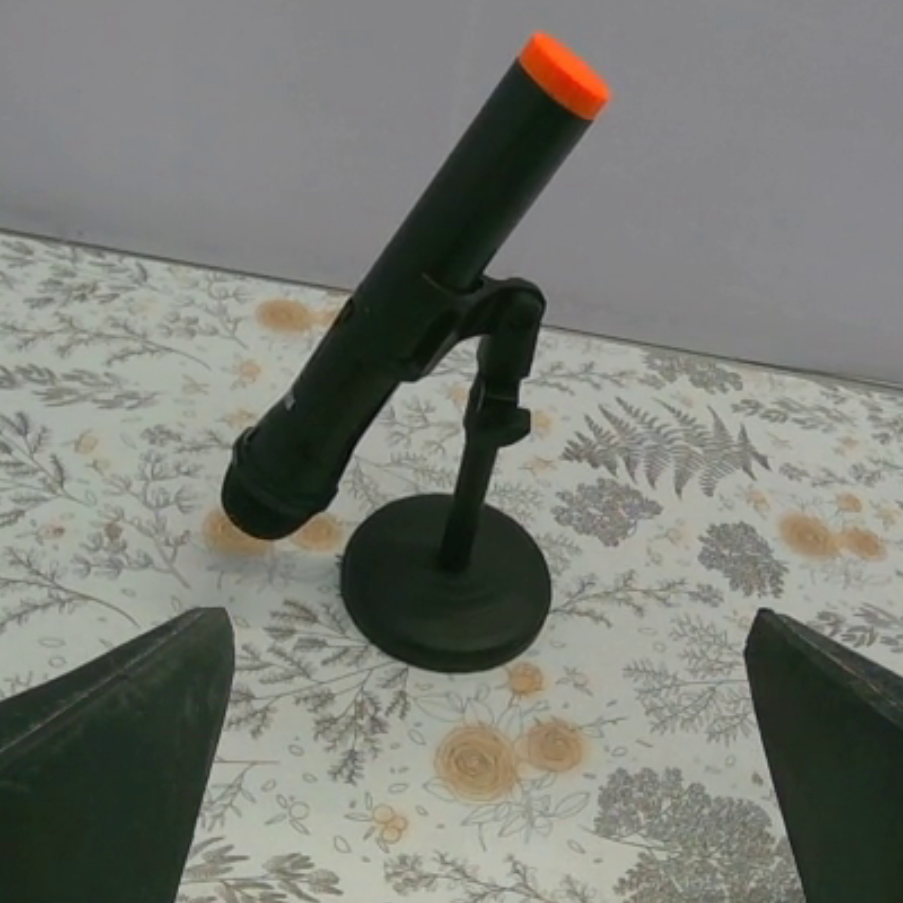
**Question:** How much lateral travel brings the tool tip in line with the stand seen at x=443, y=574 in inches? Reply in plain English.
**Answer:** With respect to the gripper tips, the lateral displacement of the stand is 1.2 inches left.

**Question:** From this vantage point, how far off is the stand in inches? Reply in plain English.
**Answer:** Seen from the camera, the stand lies at a depth of 18.4 inches.

